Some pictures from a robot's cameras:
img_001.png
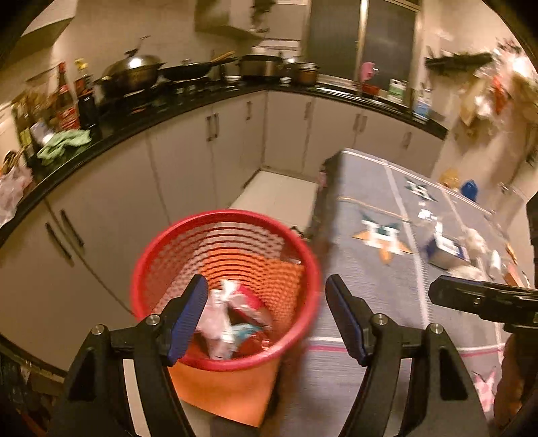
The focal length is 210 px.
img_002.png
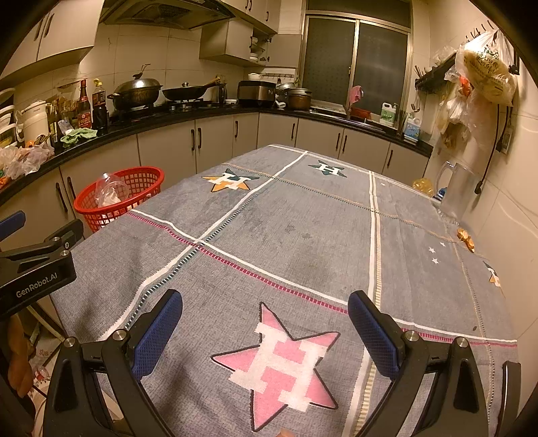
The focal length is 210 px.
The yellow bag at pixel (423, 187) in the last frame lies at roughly 78.2 centimetres from the camera.
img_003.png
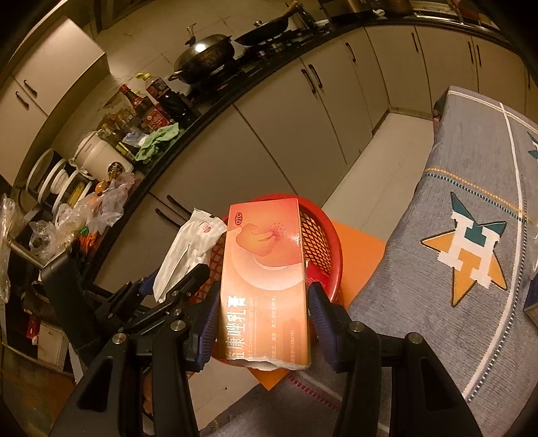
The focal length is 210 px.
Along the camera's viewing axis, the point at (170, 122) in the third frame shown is 64.5 centimetres out.
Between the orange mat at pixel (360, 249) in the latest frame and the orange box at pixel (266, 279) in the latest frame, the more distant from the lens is the orange mat.
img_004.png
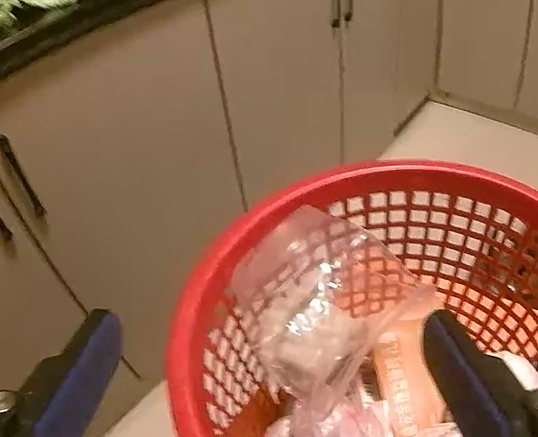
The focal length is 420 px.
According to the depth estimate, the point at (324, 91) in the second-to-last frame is 77.1 centimetres from the camera.
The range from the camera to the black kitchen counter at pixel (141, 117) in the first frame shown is 50.8 centimetres.
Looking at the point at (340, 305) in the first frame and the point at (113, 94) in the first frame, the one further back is the point at (113, 94) in the first frame.
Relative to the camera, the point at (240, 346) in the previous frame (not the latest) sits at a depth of 9.2 centimetres.
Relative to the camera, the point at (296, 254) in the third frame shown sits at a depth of 11.6 centimetres.
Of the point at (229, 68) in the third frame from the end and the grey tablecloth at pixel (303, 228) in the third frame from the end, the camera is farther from the point at (229, 68) in the third frame from the end.
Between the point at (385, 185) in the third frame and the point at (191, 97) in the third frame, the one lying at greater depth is the point at (385, 185) in the third frame.
